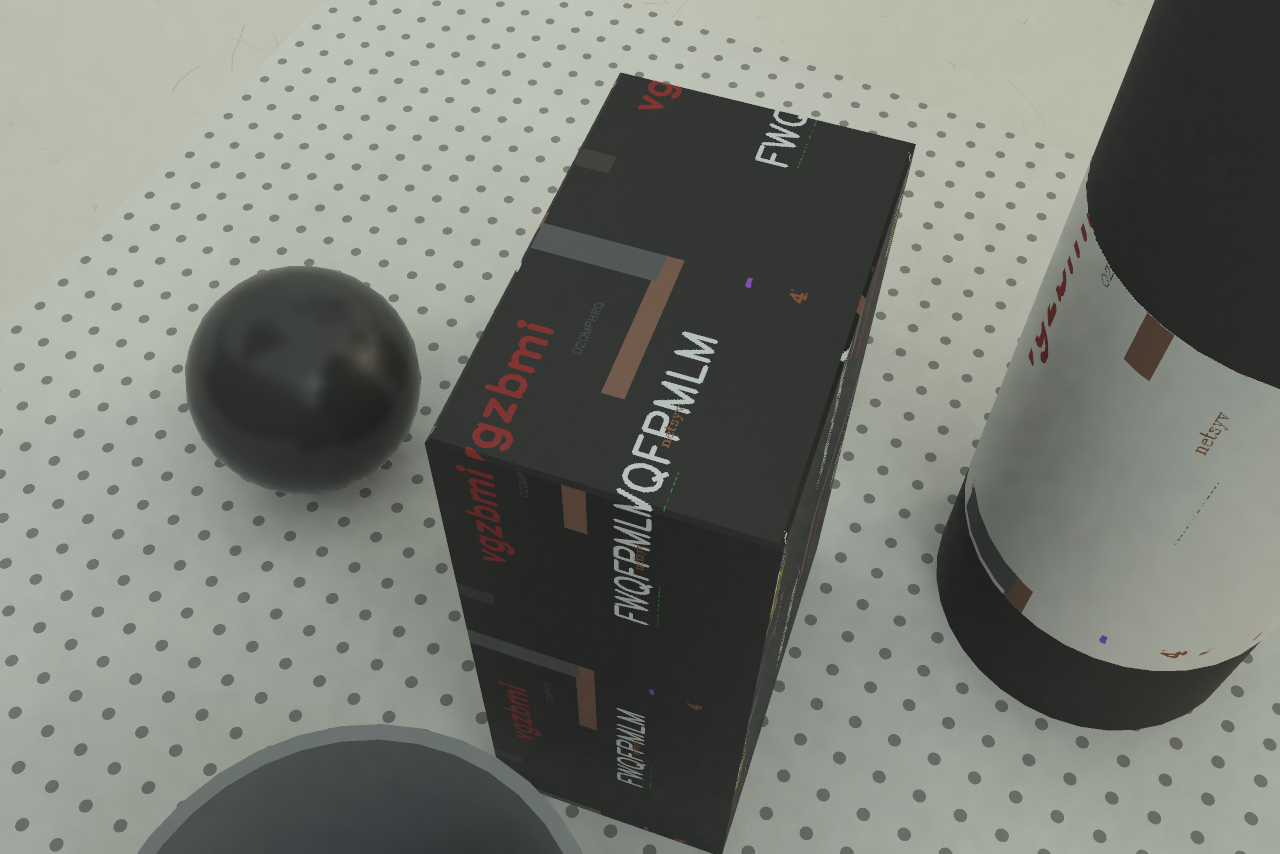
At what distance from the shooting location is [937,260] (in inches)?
18.13

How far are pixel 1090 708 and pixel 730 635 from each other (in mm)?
161

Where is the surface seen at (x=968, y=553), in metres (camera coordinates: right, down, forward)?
(0.088, 0.034, 0.357)

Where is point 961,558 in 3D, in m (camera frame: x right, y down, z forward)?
(0.088, 0.036, 0.363)

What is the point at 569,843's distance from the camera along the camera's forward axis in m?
0.23

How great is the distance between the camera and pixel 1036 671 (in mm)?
353

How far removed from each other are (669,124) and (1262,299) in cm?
11.3

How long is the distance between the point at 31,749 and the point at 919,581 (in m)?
0.25

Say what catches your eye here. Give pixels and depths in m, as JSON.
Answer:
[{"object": "ball", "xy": [302, 380], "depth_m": 0.355}]

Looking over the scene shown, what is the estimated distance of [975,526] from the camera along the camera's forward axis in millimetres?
348

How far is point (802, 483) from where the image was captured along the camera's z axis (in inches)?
8.49

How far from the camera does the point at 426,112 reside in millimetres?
500

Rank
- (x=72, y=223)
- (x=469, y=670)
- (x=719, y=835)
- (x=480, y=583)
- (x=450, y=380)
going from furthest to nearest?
(x=72, y=223) → (x=450, y=380) → (x=469, y=670) → (x=719, y=835) → (x=480, y=583)

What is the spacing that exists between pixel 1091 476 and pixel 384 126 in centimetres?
30.9

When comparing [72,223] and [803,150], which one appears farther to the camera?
[72,223]

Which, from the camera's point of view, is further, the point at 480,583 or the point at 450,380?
the point at 450,380

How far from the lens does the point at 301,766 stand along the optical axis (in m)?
0.25

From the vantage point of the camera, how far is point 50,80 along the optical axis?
50.8 centimetres
